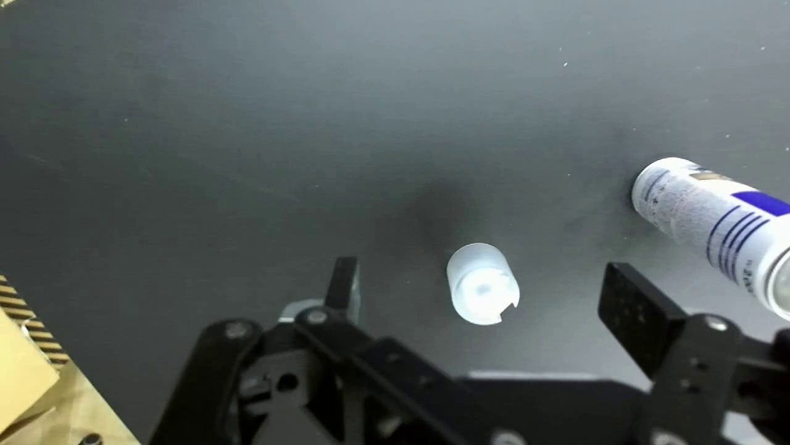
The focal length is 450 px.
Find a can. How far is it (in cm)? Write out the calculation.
Location: (709, 216)
Opposite edges: (706, 258), (756, 189)
Apparent size = sqrt((756 - 706)**2 + (258 - 189)**2) = 85 px
Real size ~ 5.7 cm
Depth = focal length * real size / apparent size = 450 * 5.7 / 85 = 30.2 cm
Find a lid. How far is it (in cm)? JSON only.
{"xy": [482, 282], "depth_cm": 39.7}
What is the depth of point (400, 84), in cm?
38.3
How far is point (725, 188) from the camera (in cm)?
32.2
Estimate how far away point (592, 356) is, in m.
0.488
